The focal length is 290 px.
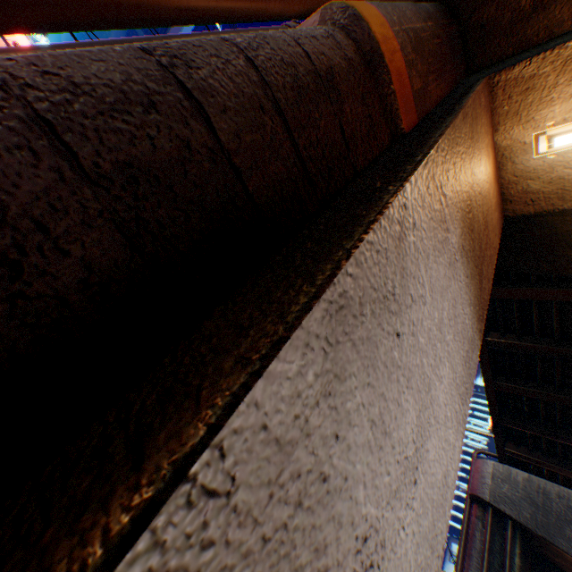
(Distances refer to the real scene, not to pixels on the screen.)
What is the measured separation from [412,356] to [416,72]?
90.2 inches

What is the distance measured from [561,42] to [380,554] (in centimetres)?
402

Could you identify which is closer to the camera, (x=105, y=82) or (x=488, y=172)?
(x=105, y=82)

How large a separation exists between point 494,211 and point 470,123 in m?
1.21

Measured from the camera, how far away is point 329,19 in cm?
175

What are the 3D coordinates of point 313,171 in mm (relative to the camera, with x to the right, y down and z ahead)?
(123, -520, 1294)

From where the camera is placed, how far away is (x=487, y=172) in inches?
103

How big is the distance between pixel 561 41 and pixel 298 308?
3838mm

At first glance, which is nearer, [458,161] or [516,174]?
[458,161]

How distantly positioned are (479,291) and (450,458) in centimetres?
126

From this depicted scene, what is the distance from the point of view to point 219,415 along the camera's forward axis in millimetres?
486

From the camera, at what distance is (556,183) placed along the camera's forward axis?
293 cm

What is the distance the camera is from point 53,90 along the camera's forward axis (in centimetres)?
66

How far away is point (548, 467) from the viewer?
9336mm

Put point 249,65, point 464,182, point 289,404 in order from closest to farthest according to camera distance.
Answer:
point 289,404 → point 249,65 → point 464,182

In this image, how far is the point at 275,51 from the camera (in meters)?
1.22

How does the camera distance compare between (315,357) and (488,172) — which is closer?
(315,357)

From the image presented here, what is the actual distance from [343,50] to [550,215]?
3.95 meters

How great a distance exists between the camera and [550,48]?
251 centimetres

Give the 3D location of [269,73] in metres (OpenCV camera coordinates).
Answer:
(-0.07, -0.85, 1.15)

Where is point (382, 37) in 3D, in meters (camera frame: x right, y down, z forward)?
(0.61, -1.58, 1.82)

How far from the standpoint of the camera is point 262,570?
0.51 m

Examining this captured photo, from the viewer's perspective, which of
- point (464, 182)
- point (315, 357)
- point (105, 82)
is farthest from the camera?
point (464, 182)
